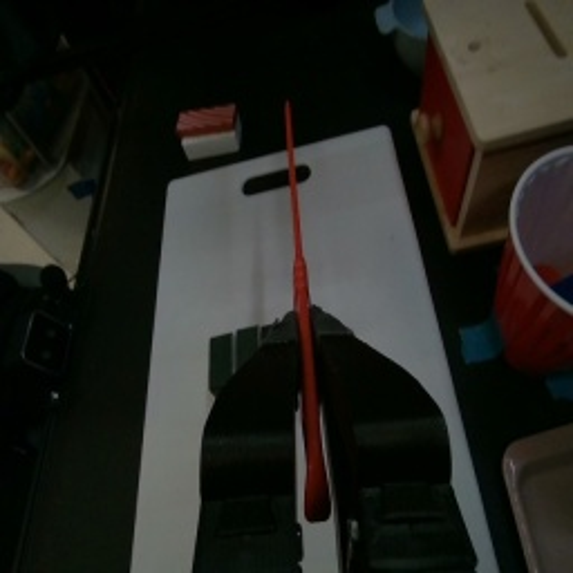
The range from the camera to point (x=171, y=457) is 31 centimeters.
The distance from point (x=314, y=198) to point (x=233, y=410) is 33 centimeters.
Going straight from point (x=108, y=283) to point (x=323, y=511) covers 39 centimeters.
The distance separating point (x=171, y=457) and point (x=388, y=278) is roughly 23 centimeters.
